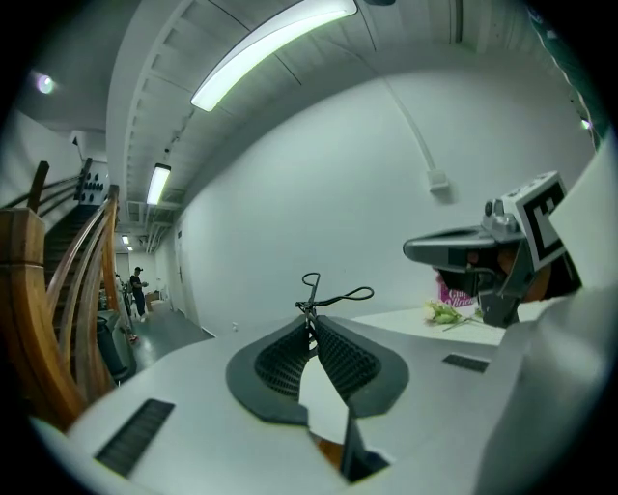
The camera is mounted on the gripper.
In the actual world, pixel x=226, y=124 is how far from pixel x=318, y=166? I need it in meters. Roughly 1.288 m.
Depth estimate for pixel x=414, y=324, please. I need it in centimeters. Roughly 45.8 cm.
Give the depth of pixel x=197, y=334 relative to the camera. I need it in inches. Roughly 68.3 in.
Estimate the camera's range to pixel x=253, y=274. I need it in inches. Roughly 44.3 in.
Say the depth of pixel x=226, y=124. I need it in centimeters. Roughly 114.9 cm.
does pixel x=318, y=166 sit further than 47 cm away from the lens Yes.
